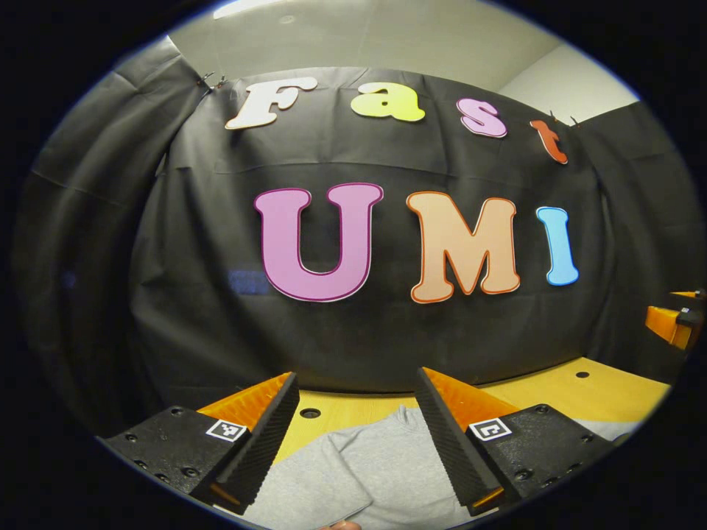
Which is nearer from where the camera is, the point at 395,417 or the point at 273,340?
the point at 395,417

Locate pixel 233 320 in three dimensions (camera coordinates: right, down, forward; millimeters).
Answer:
(-332, 173, 574)

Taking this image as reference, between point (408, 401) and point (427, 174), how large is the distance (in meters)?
0.72

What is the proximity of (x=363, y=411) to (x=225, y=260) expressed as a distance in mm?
575

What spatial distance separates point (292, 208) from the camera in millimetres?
584

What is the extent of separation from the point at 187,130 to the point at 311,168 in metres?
0.56

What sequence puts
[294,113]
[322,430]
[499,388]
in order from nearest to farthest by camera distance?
[322,430], [499,388], [294,113]

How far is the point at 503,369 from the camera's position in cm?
54.3

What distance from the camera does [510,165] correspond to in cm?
60.9

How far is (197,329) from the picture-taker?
1.777ft

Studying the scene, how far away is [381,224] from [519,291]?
0.46 meters

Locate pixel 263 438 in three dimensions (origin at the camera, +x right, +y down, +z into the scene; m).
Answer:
(-0.037, 0.079, 0.065)

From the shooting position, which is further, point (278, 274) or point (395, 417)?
point (278, 274)

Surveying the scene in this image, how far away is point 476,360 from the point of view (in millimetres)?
544

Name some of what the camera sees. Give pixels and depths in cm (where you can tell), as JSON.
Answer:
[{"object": "yellow wooden table", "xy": [593, 394]}, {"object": "black cloth wall", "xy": [344, 338], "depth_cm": 57.2}, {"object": "grey garment", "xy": [364, 471]}]

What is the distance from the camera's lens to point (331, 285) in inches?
22.60

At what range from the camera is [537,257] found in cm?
57.9

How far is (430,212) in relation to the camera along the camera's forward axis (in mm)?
583
